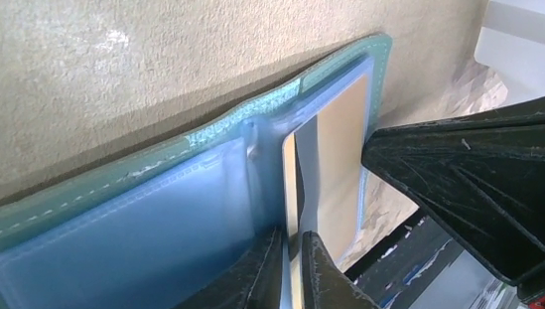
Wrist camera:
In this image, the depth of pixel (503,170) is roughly 150mm.
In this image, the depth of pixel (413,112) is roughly 223mm.
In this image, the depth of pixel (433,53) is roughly 209mm.
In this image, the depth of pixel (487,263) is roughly 164mm.
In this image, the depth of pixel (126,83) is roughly 102mm.
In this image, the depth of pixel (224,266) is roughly 140mm.
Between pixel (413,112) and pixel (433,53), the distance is 32mm.
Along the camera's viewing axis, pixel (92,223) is 103mm out.
